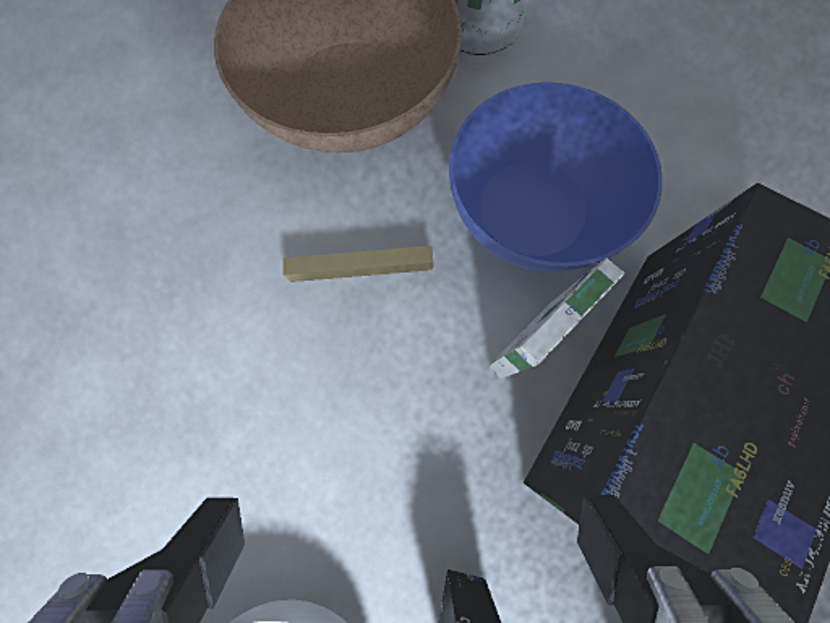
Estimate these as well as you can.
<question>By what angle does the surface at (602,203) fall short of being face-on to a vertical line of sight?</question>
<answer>About 50 deg</answer>
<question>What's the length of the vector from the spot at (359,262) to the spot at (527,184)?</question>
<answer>About 14.5 centimetres</answer>
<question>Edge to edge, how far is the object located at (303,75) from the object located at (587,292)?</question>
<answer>About 15.5 centimetres</answer>
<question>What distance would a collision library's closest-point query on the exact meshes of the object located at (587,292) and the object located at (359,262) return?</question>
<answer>About 7.8 centimetres</answer>
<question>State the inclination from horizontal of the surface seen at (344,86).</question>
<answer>About 0 deg</answer>
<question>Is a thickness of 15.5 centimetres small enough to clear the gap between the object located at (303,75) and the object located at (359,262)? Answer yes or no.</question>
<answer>No</answer>
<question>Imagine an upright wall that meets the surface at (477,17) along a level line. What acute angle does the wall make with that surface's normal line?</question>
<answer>About 90 deg</answer>
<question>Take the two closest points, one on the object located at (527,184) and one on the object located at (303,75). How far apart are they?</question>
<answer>About 2.9 centimetres</answer>
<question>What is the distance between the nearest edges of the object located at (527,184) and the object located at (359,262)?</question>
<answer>About 2.9 centimetres</answer>
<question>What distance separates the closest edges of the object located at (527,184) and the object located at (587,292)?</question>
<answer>About 0.8 centimetres</answer>
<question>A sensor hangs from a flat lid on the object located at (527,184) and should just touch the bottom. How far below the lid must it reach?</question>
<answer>About 4.9 centimetres</answer>
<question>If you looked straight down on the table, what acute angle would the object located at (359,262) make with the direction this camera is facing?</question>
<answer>About 89 deg</answer>
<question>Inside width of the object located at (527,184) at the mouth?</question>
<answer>About 13.0 centimetres</answer>
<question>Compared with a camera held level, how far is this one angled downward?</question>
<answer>About 75 deg</answer>
